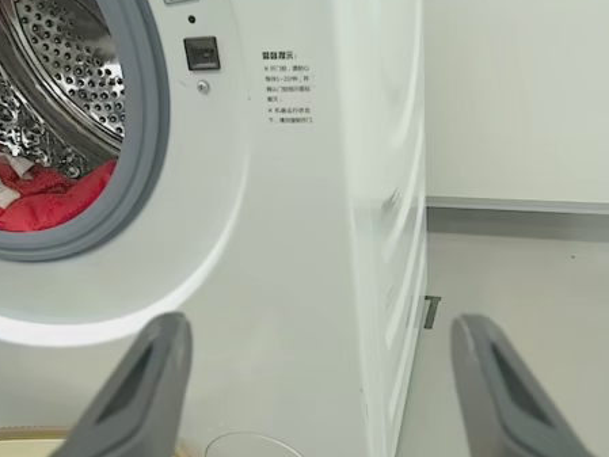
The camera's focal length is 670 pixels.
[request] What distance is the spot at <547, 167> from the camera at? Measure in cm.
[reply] 104.2 cm.
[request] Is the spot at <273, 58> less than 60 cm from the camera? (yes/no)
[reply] Yes.
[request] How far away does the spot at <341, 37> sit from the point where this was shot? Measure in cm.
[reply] 42.0 cm.
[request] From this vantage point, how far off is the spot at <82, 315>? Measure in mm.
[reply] 586 mm.
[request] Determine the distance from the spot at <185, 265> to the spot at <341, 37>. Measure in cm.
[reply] 21.7 cm.
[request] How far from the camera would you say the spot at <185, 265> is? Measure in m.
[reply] 0.535 m.
